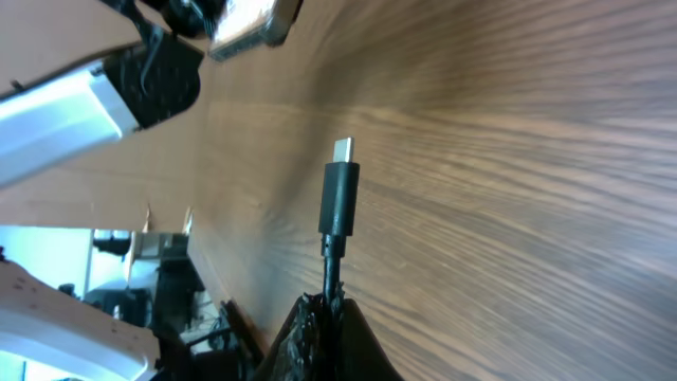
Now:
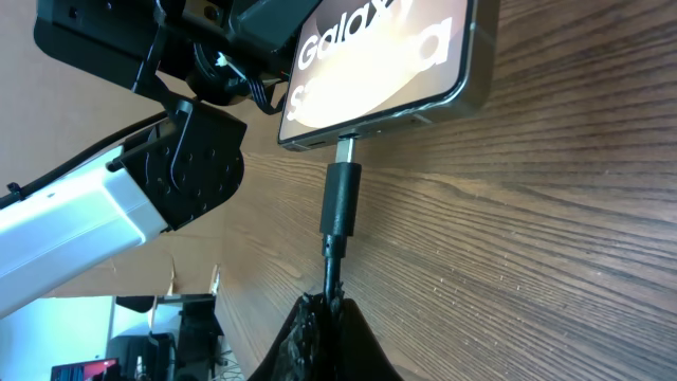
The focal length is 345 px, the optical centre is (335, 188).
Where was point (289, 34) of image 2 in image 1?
out of view
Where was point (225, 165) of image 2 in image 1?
[185, 81]
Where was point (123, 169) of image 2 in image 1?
[104, 76]
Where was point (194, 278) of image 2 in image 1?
[168, 219]
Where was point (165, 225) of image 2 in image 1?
[137, 125]
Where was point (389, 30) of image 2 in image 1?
out of view
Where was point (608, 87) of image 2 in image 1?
[466, 33]
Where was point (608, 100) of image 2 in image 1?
[465, 43]
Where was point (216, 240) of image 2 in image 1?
[190, 185]
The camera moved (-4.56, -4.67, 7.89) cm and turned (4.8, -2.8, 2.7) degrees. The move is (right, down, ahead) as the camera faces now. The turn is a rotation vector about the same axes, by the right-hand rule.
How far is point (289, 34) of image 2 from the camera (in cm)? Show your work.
Match in image 1: out of view, so can't triangulate
Depth: about 13.6 cm
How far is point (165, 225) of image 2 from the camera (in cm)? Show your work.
Match in image 1: (137, 125)
Lens distortion: small
Corrected for the turn = (137, 125) rotated by (-4.8, 2.8, -2.7) degrees = (159, 164)
Shift in y = 164 - 225 = -61 px
Pixels from centre = 164 - 188 = -24 px
Depth = (focal length * move down - pixels from centre * move ahead) / shift = (345 * (-4.67) - (-24) * 7.89) / (-61) = (-1611.15 - (-189.36)) / (-61) = -1421.79 / (-61) = 23.3 cm
